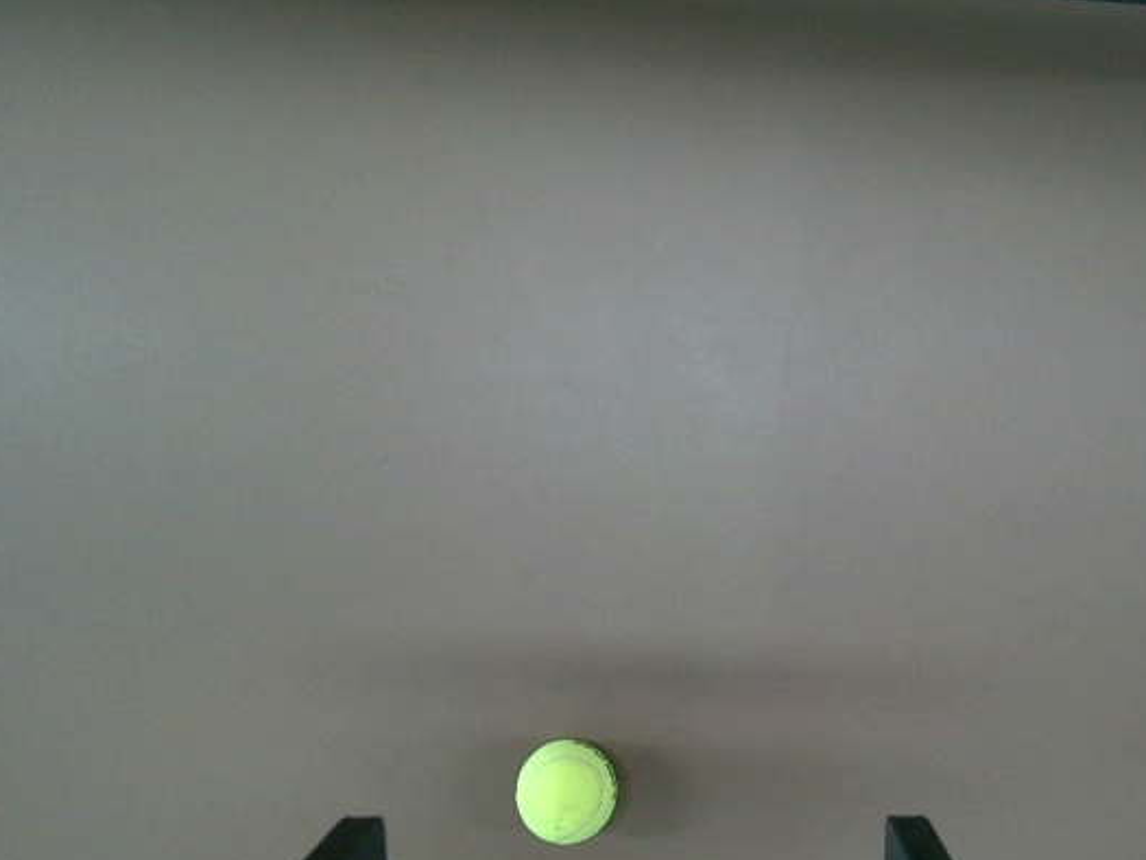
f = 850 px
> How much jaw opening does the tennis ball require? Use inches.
2.7 inches
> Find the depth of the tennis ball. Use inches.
21.5 inches
